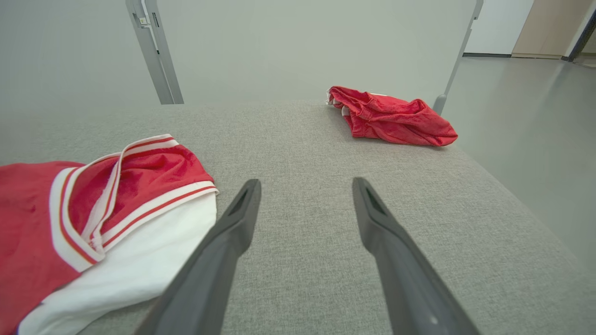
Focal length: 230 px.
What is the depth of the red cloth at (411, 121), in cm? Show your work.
True size ≈ 16.0 cm
Edges: (342, 111), (452, 128)
Size in the image = √((452 - 342)² + (128 - 111)²) = 111 px
Depth = focal length · true size / size in the image = 230 · 16.0 / 111 = 33.2 cm
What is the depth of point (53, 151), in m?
0.29
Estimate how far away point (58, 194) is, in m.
0.18
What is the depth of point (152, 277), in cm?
14.8
